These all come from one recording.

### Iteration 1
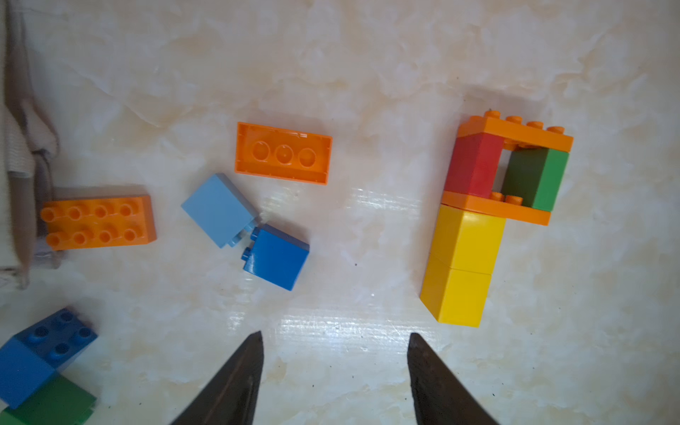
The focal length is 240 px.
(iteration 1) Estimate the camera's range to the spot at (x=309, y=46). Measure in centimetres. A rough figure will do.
I'd estimate 17 cm.
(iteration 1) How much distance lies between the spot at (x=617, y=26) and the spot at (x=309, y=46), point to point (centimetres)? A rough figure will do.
Best guess: 24 cm.

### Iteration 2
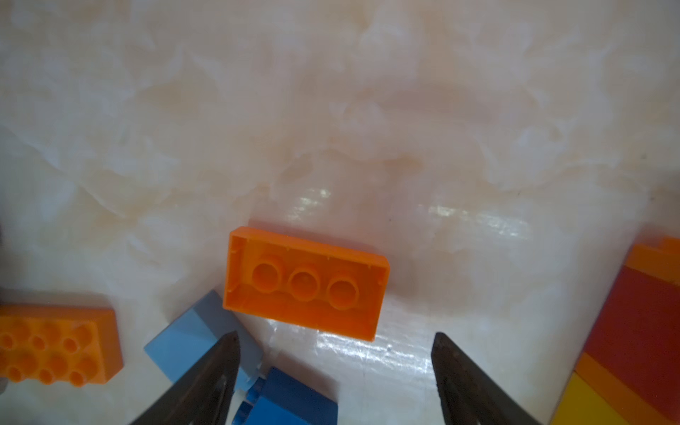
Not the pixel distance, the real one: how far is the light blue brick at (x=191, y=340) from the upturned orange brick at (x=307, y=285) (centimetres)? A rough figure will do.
That's roughly 6 cm.

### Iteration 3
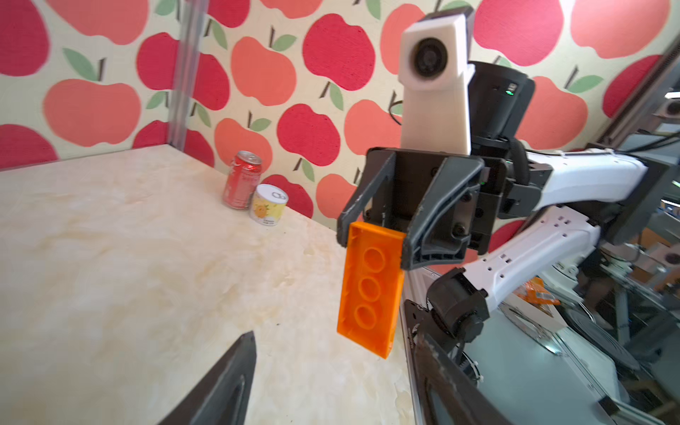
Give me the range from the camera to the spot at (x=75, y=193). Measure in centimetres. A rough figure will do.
About 39 cm.
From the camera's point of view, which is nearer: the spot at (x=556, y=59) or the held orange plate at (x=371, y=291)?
The held orange plate at (x=371, y=291) is closer to the camera.
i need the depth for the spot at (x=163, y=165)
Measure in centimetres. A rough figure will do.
It's roughly 57 cm from the lens.

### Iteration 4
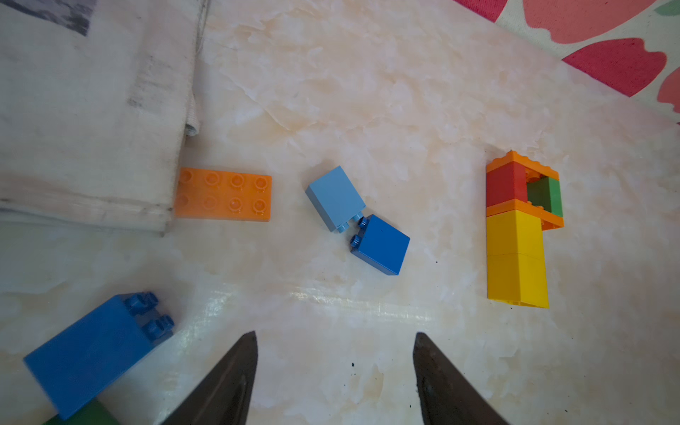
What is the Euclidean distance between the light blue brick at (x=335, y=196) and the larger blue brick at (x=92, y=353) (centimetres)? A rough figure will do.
Roughly 16 cm in a straight line.
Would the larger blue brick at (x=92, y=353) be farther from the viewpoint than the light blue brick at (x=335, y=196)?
no
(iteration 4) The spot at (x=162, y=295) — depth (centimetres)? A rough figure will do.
Its depth is about 15 cm.
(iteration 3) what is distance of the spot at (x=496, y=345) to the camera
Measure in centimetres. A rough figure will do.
Close to 57 cm.
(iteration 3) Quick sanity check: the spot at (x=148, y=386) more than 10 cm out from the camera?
yes
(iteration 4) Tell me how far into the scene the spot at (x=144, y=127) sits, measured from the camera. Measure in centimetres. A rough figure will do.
It's roughly 14 cm from the lens.
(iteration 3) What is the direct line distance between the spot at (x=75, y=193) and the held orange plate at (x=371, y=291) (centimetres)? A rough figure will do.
I'd say 53 cm.
